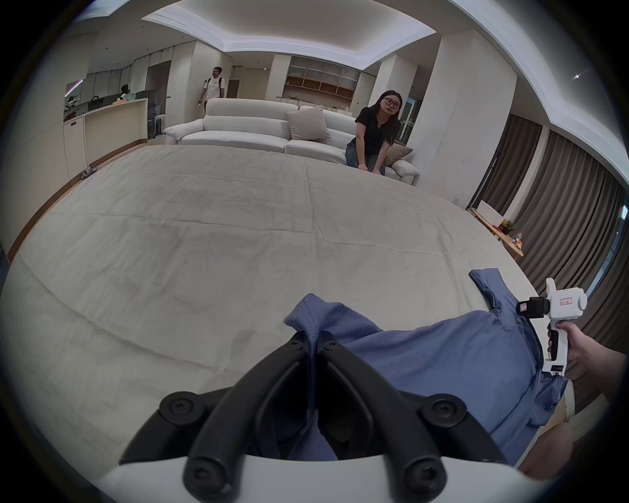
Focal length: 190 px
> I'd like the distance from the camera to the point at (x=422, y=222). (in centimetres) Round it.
Looks like 49 cm.
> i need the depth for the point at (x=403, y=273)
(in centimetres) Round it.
Its depth is about 29 cm.
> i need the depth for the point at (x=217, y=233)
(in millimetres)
It's about 262 mm away.
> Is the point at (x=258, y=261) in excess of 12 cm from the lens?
yes
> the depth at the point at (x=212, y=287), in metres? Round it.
Somewhere near 0.20 m.
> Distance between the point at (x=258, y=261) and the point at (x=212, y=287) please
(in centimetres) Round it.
Looks like 7 cm.
